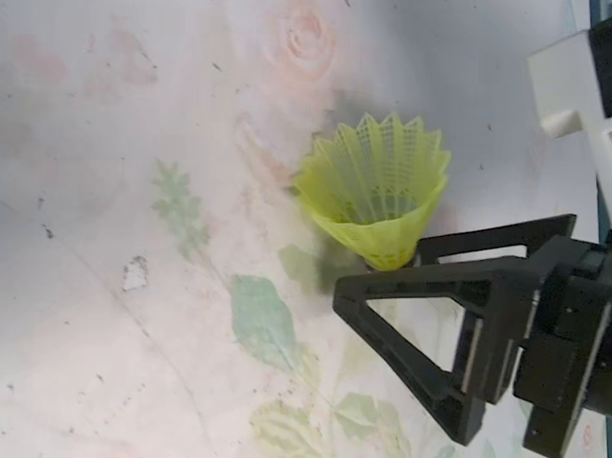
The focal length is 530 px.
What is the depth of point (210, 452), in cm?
21.3
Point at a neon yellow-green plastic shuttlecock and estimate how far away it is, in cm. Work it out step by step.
Position in the image: (368, 181)
Opposite edges: (341, 242), (399, 119)
Size in the image = √((399 − 341)² + (242 − 119)²) = 136 px
True size ≈ 6.2 cm
Depth = focal length × true size ÷ size in the image = 530 × 6.2 ÷ 136 = 24.2 cm
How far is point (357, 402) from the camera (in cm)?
27.5
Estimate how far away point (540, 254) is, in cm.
20.3
